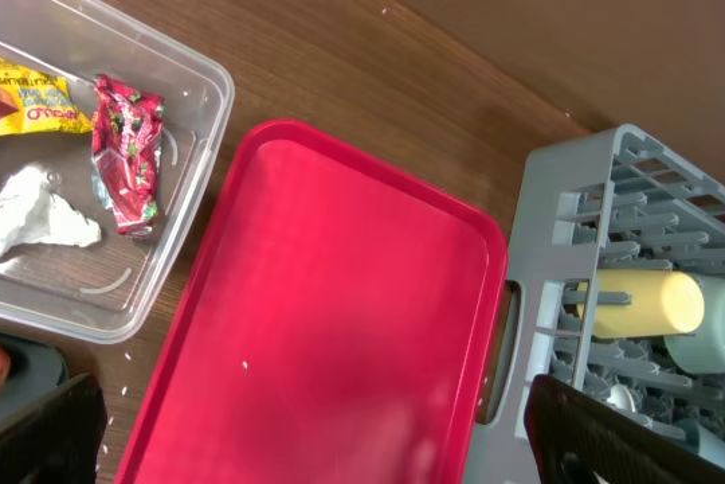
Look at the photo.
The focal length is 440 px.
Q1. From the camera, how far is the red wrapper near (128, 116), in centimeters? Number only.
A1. 32.9

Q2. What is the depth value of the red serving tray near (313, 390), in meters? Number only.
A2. 0.378

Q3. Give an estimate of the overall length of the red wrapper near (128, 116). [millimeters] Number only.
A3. 109

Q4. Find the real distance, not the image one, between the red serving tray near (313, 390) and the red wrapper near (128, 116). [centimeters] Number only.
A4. 26.9

